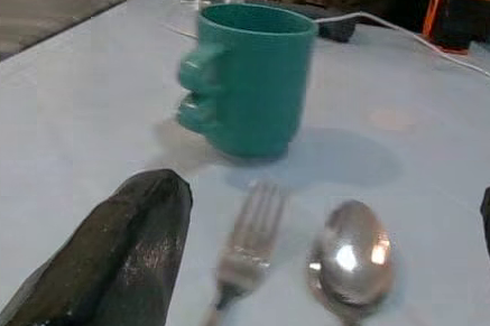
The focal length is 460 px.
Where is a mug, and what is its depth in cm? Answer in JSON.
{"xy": [256, 77], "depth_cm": 26.8}
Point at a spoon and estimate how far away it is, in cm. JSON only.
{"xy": [350, 258], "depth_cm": 21.9}
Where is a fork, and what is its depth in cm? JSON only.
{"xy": [232, 267], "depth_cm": 22.4}
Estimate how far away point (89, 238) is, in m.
0.068
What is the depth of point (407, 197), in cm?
29.9
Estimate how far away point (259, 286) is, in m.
0.217
